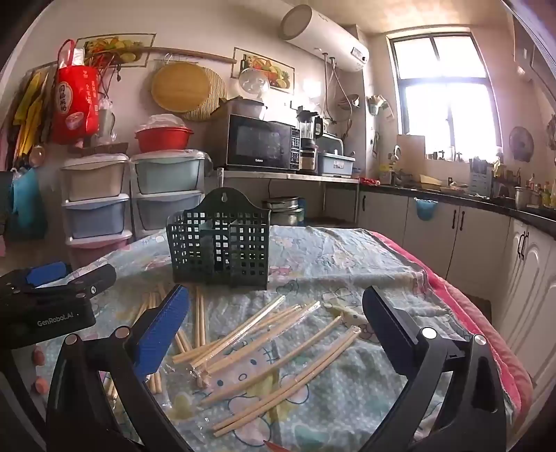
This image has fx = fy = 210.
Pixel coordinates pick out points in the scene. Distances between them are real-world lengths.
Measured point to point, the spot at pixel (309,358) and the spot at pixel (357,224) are 64in apart.
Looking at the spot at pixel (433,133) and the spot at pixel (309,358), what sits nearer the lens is the spot at pixel (309,358).
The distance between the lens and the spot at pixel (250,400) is 5in.
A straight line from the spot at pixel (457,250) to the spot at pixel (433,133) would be 48in long.
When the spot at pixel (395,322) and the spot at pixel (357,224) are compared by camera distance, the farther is the spot at pixel (357,224).
